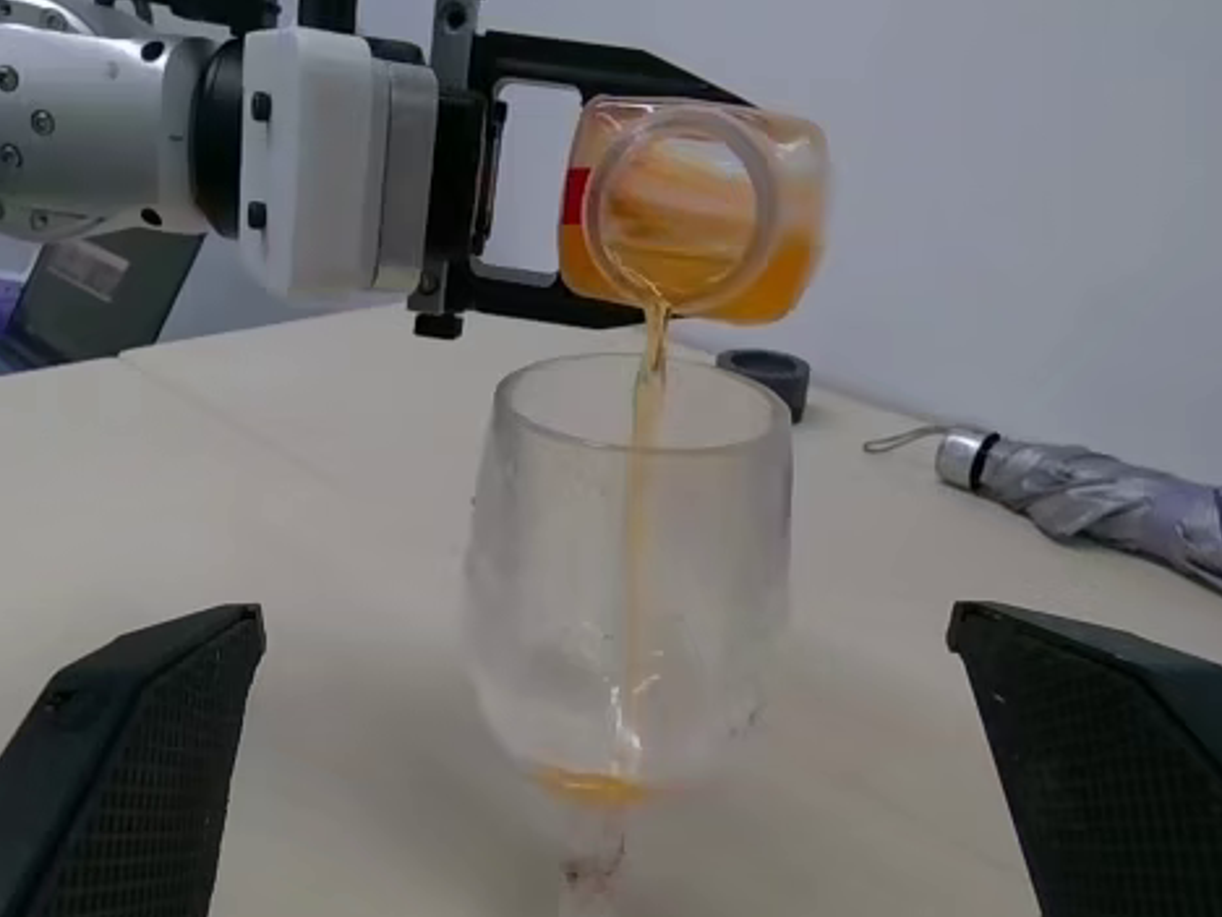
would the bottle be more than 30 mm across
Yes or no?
yes
